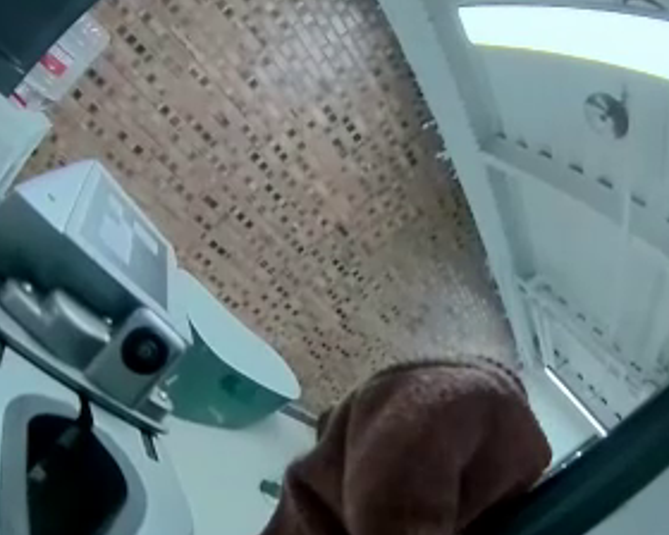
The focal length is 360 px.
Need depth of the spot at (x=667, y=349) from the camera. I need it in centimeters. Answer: 191.7cm.
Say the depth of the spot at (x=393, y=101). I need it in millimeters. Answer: 2244mm.
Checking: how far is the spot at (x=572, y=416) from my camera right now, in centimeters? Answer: 391.1cm.
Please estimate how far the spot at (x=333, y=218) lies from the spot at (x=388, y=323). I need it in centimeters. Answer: 117.8cm.
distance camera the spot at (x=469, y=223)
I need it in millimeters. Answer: 2958mm.
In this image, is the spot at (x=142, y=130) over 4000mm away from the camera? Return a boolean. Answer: False
